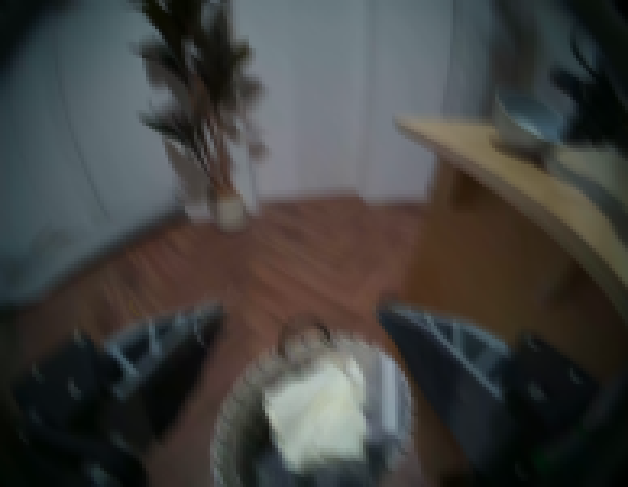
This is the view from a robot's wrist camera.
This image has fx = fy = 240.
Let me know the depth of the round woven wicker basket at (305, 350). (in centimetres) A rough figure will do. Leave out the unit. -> 54
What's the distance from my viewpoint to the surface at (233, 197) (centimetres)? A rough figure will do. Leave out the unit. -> 142
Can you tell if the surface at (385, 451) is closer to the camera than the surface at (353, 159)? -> Yes.
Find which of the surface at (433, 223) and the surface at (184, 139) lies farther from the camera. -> surface at (184, 139)
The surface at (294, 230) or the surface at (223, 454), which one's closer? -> surface at (223, 454)
